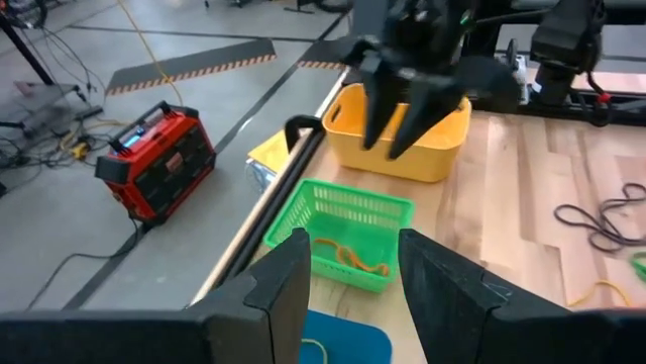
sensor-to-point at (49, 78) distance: 8 feet
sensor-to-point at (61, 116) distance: 8 feet
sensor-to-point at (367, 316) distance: 1 foot
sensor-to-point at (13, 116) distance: 8 feet
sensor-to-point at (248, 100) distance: 8 feet
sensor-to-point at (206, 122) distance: 7 feet
